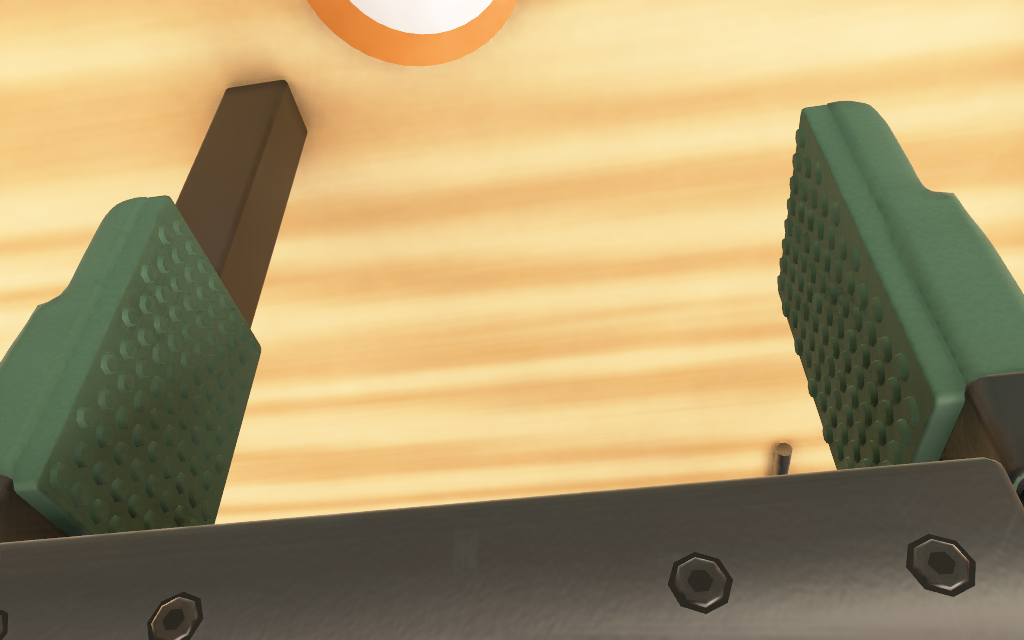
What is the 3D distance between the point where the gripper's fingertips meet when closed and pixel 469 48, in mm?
170

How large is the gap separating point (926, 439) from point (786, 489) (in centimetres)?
2.6

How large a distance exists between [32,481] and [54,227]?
1.072 ft

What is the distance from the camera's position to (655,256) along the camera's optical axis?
1.255 feet

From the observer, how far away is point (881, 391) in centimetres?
9.2

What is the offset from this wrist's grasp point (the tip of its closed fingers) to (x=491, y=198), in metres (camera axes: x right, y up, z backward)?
(-0.006, 0.042, -0.225)

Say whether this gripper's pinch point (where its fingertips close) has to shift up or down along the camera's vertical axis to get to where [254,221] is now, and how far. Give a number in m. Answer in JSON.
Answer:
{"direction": "up", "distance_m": 0.021}

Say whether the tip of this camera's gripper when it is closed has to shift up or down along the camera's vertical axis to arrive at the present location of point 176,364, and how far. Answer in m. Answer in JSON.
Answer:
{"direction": "down", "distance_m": 0.019}

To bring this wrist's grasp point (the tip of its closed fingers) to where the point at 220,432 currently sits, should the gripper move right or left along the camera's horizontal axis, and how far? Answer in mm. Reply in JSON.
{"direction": "left", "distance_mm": 44}

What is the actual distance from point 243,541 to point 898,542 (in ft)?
0.18

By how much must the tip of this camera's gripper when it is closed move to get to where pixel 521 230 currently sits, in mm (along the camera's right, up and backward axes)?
(8, 29, -239)

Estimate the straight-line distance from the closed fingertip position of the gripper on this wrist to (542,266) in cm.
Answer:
25.7

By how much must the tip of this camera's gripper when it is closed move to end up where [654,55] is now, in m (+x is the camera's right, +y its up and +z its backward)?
(0.058, 0.090, -0.174)

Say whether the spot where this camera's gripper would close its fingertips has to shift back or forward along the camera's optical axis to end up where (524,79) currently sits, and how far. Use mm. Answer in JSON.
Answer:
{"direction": "forward", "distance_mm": 181}

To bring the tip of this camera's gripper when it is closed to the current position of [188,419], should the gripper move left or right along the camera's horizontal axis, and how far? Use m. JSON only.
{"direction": "left", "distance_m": 0.046}

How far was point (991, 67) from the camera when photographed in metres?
0.31

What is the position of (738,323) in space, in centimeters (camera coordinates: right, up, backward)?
(12.0, -0.2, -41.9)

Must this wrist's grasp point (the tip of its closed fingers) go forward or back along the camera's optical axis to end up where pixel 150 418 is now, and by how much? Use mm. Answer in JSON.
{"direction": "back", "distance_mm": 20}

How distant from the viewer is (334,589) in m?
0.07

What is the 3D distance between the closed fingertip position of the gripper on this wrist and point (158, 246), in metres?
0.05
